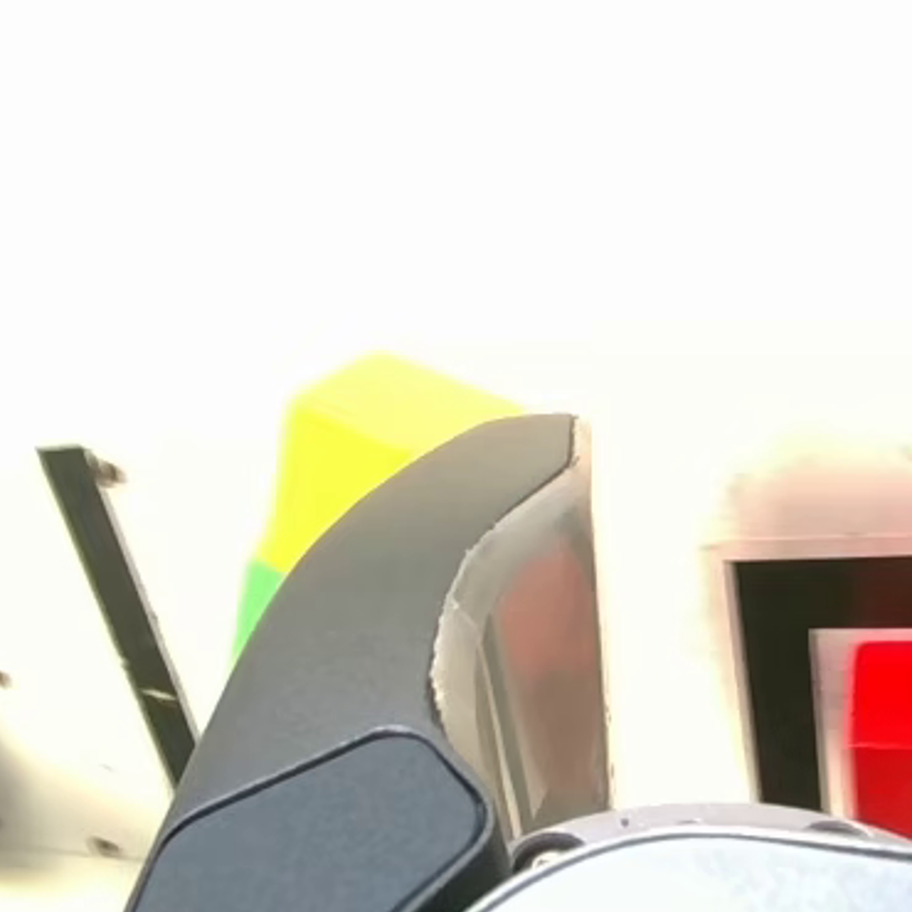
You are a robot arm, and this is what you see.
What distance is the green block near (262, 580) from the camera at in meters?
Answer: 0.212 m.
